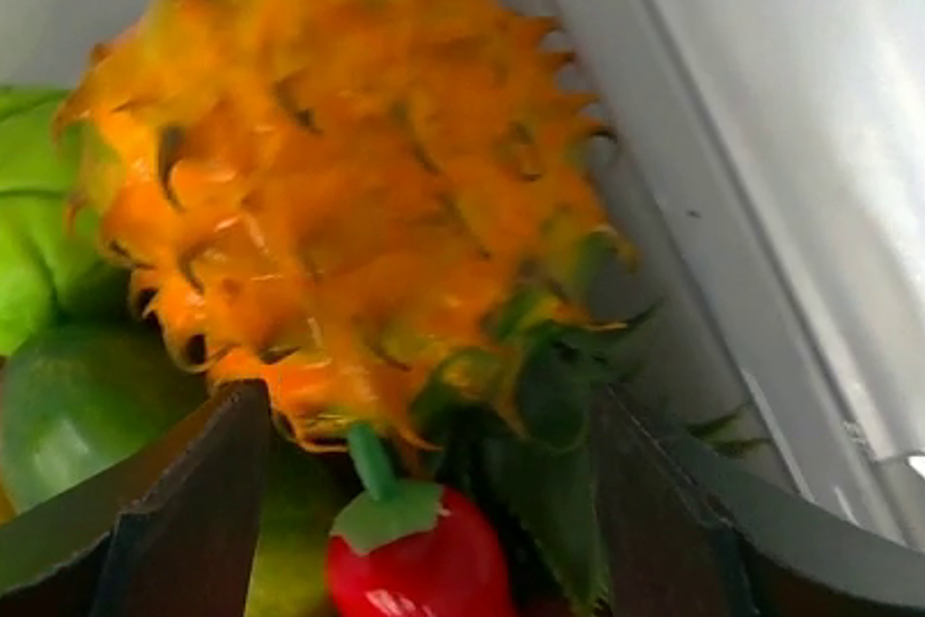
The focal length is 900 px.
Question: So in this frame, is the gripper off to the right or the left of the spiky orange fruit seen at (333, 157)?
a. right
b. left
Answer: a. right

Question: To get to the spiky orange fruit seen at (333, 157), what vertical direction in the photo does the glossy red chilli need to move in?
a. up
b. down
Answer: a. up

